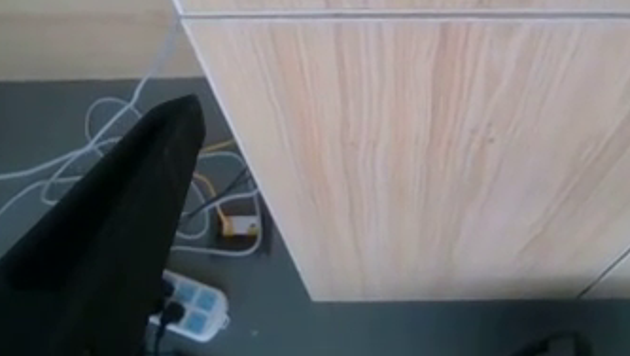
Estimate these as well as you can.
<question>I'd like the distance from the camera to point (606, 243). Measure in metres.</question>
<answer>The camera is 0.740 m from point (606, 243).</answer>
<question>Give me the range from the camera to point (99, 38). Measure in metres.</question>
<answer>Looks like 1.138 m.</answer>
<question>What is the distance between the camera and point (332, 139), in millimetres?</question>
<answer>523 mm.</answer>
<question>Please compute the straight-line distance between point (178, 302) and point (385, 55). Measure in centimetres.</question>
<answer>Somewhere around 74.4 cm.</answer>
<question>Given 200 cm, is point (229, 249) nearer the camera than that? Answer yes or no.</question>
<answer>Yes</answer>
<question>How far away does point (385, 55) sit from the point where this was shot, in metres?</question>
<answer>Maybe 0.416 m.</answer>
